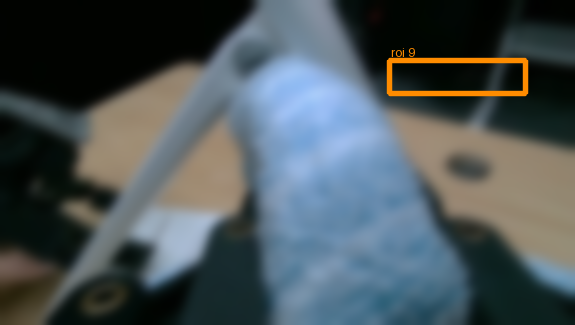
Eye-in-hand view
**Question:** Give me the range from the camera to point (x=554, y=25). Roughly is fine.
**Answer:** approximately 1600 millimetres

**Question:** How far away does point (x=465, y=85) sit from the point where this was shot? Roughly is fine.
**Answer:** approximately 1860 millimetres

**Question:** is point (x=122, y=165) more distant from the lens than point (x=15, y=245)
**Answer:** yes

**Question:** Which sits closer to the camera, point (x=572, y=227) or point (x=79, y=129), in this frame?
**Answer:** point (x=79, y=129)

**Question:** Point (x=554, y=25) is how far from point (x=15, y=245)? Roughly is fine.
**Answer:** approximately 2071 millimetres

